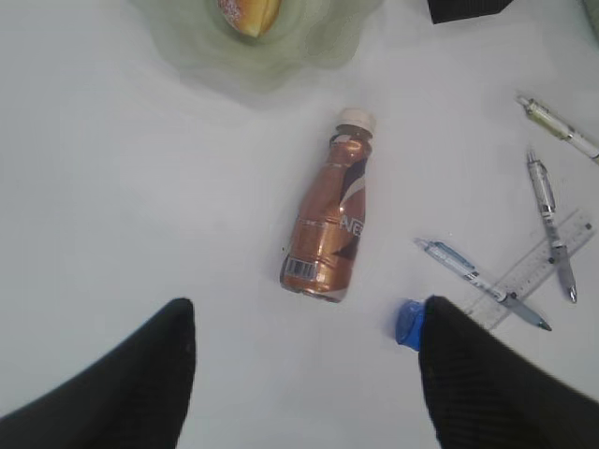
Determine the distance from the surface at [47, 136] to the surface at [73, 225]. [centimeters] Leave out the unit.
8.1
Depth to the surface at [47, 136], please. [centimeters] Leave out the unit.
40.0
Does the surface at [411, 197] sit beyond the 78 cm mark from the camera? Return a boolean.
false
